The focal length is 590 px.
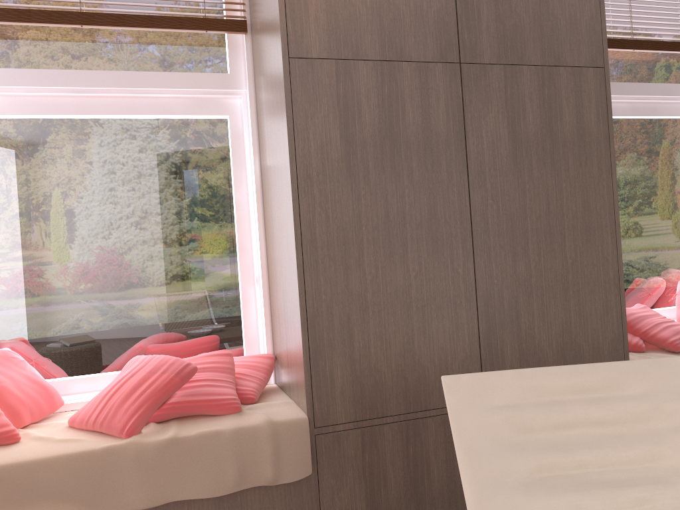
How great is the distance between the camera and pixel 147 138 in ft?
8.63

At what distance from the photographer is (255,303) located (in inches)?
108

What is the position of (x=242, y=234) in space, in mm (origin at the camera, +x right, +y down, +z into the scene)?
(-451, -97, 2727)

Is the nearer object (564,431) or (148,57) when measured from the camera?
(564,431)

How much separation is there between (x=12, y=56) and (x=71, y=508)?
5.87ft

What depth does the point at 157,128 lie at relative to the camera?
2.64m

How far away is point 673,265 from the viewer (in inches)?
137

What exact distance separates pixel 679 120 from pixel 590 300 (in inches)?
69.3

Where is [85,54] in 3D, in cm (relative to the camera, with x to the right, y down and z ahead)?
(-108, -85, 251)

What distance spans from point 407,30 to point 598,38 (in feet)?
2.87

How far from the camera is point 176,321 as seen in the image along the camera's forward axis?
2654mm

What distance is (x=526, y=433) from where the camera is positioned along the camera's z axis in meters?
1.46

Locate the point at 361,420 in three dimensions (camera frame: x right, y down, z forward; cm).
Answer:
(8, 60, 214)

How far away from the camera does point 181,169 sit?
2.67 metres

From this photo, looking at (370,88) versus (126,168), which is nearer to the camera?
(370,88)

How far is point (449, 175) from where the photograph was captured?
2263 millimetres

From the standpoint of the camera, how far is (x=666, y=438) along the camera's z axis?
145cm

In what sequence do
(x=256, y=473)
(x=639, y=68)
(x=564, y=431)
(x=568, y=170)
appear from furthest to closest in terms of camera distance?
(x=639, y=68), (x=568, y=170), (x=256, y=473), (x=564, y=431)

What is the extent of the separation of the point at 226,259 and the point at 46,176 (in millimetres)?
835

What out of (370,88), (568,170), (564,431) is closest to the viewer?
(564,431)

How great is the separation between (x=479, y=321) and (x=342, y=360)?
1.86 ft

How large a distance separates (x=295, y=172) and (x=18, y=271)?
1304mm
